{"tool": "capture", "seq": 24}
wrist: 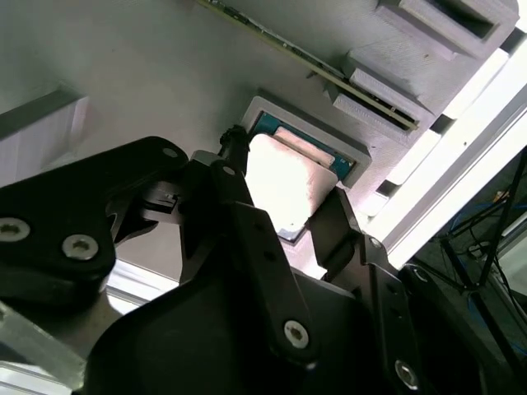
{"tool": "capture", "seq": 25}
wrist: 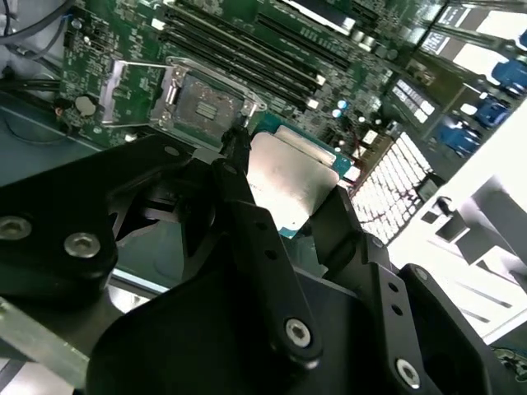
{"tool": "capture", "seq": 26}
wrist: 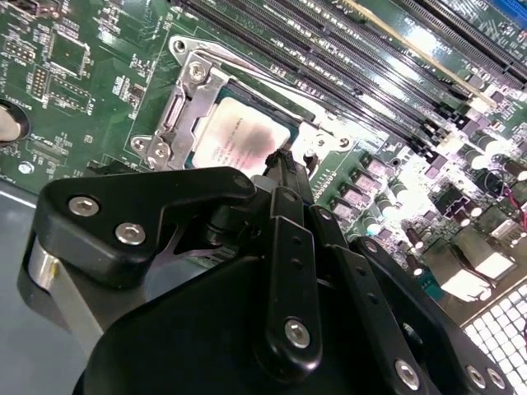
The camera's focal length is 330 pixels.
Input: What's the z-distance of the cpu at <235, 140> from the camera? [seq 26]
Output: The range from the camera to the cpu at <235, 140> is 6.5 inches.
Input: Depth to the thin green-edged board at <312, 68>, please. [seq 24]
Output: Along the camera's viewing axis, the thin green-edged board at <312, 68> is 4.3 inches out.
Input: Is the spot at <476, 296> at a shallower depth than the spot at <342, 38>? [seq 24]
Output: No
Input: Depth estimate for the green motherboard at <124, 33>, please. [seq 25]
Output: In camera coordinates, the green motherboard at <124, 33> has a depth of 11.5 inches.
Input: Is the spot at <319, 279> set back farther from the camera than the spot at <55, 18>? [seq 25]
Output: No
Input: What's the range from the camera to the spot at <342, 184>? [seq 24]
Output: The picture puts the spot at <342, 184> at a depth of 5.9 inches.
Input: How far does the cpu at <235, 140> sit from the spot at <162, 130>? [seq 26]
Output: The straight-line distance between the spot at <162, 130> and the cpu at <235, 140> is 1.5 inches.
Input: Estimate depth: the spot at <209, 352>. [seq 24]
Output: The spot at <209, 352> lies at roughly 2.4 inches from the camera.
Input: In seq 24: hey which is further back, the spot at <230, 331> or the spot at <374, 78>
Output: Seen from the camera, of the spot at <230, 331> and the spot at <374, 78> the further one is the spot at <374, 78>.
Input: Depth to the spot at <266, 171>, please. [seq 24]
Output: From where the picture was taken, the spot at <266, 171> is about 5.7 inches away.
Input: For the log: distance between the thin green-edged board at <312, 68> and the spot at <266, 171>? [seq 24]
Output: The thin green-edged board at <312, 68> and the spot at <266, 171> sit about 2.0 inches from each other.
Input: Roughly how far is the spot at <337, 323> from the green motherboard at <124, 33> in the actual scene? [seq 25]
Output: The actual distance between the spot at <337, 323> and the green motherboard at <124, 33> is close to 12.2 inches.
